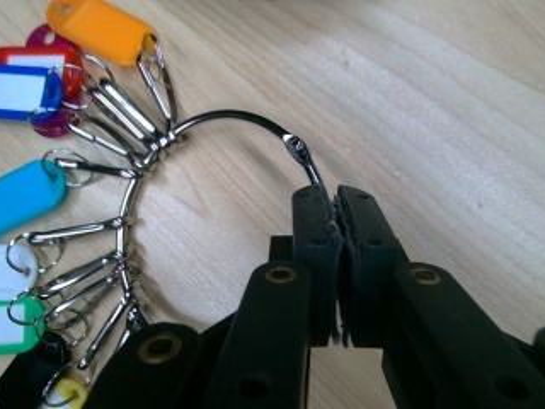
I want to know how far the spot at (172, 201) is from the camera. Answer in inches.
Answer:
6.0 inches
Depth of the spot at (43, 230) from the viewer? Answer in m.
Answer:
0.158 meters
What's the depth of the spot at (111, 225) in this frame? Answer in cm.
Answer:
15.2 centimeters
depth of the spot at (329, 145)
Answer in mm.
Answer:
144 millimeters
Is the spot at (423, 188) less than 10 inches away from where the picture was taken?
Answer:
yes
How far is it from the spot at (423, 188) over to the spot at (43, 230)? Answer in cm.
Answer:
15.4 centimeters
